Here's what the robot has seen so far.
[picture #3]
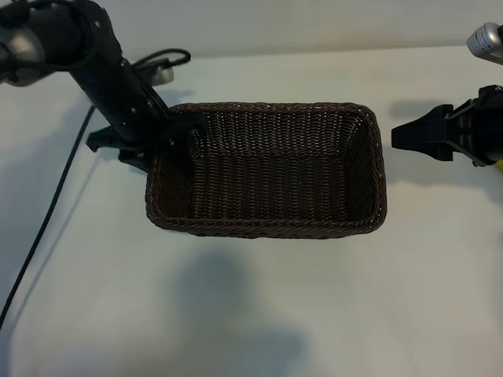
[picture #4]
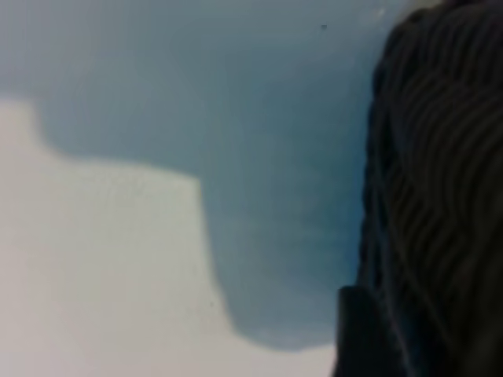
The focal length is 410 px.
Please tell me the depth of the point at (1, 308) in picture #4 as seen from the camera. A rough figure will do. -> Somewhere near 16 cm.
